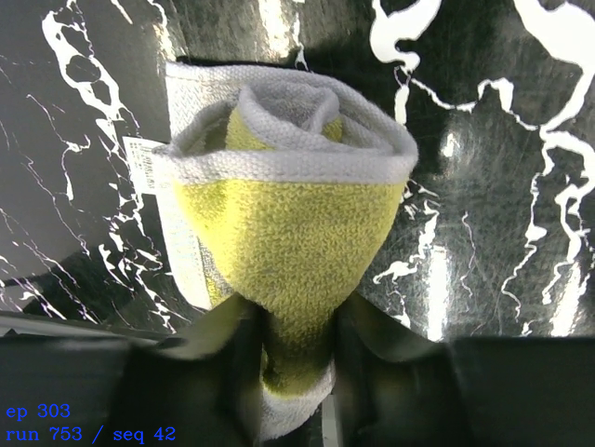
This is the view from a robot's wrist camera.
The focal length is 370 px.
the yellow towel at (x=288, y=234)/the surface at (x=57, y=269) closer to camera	the yellow towel at (x=288, y=234)
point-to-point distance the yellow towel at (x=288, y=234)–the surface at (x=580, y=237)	0.117 metres
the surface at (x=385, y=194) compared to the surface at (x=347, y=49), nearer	the surface at (x=385, y=194)
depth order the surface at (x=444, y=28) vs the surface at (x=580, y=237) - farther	the surface at (x=580, y=237)
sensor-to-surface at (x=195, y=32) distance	0.129 metres
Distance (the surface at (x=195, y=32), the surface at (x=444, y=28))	0.084 metres
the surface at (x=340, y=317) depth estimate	0.094 metres
